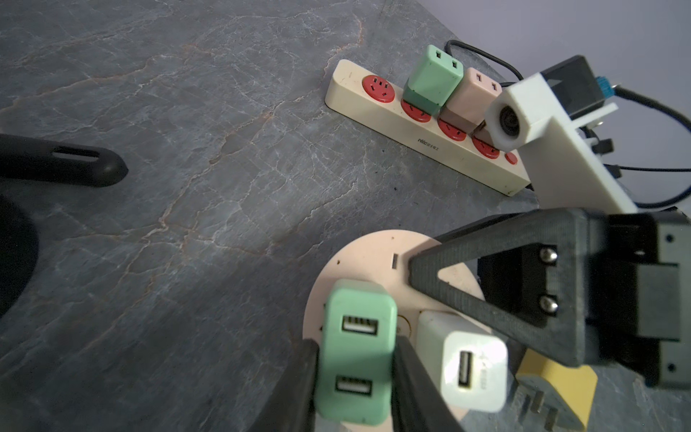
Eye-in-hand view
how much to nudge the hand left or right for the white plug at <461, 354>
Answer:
Right 0.043 m
